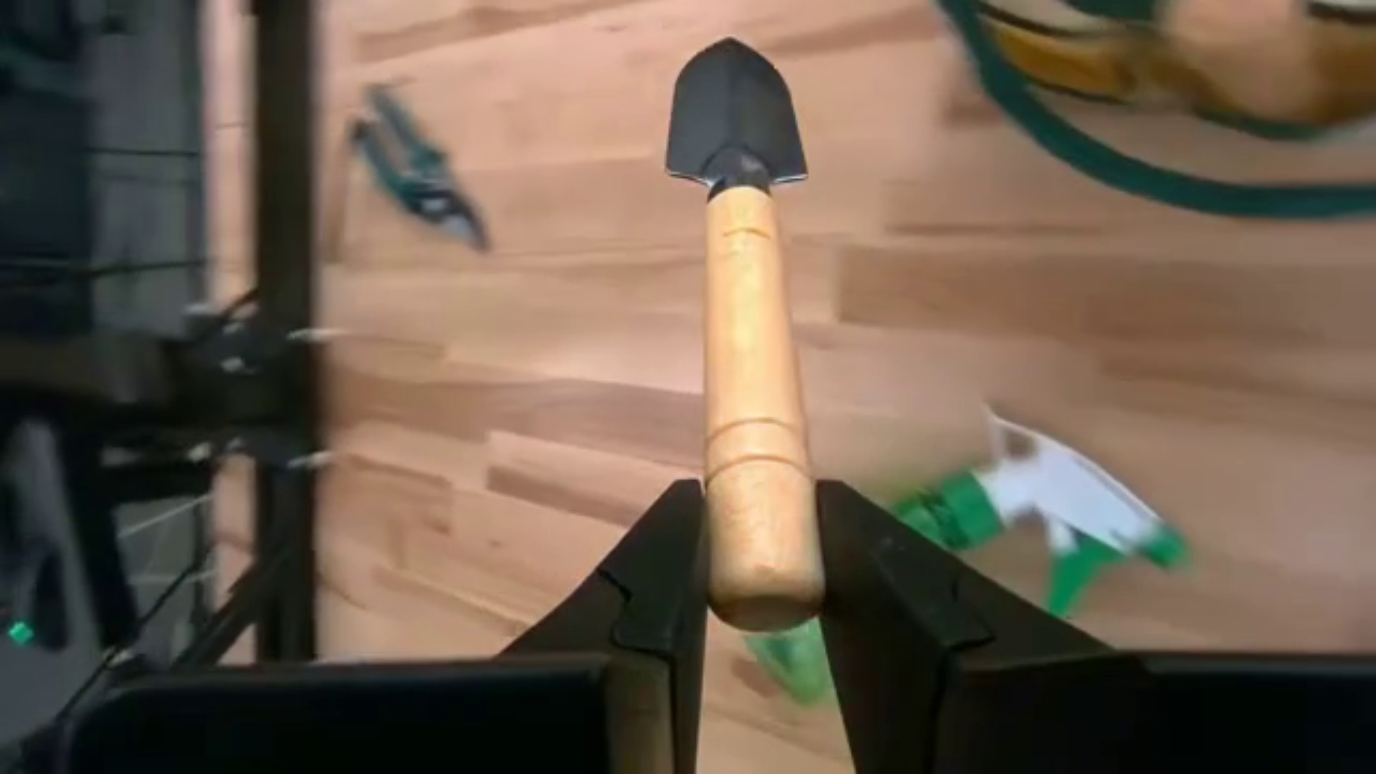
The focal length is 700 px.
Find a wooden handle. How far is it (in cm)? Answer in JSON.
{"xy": [762, 502], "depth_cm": 9.7}
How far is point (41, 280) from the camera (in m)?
2.597
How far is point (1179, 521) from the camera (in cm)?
27.9
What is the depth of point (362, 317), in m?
0.565
